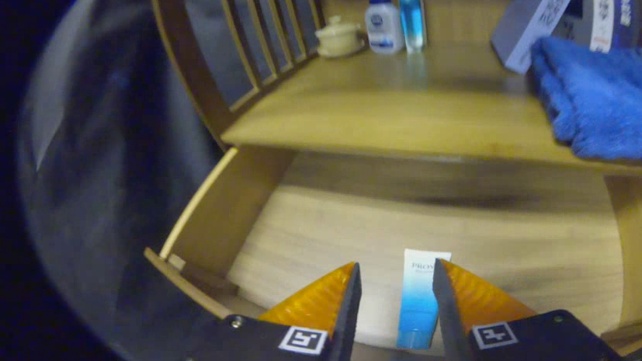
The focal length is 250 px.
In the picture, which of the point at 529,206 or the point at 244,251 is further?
the point at 244,251

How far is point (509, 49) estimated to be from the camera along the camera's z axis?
22.9cm

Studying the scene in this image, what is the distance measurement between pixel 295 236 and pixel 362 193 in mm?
107

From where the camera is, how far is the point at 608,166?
105 millimetres

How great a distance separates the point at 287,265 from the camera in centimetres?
29.5

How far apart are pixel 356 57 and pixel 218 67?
1.302ft

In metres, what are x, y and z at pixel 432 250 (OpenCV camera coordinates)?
(0.110, 0.085, 0.235)

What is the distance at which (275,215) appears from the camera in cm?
35.7

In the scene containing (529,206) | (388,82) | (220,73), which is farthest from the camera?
(220,73)

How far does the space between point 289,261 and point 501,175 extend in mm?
289

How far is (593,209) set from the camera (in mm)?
164

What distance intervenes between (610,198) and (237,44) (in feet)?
1.84

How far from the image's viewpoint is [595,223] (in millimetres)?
154

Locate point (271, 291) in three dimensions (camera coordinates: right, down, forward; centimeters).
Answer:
(-6.9, 15.1, 27.8)

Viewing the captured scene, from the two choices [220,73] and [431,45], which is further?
[220,73]

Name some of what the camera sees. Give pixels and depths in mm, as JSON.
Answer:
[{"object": "pulled-out drawer", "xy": [228, 205], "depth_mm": 317}, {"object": "countertop", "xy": [398, 112], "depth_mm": 238}]

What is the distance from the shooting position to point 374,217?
0.29 meters

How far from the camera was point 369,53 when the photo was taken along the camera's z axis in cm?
40.7
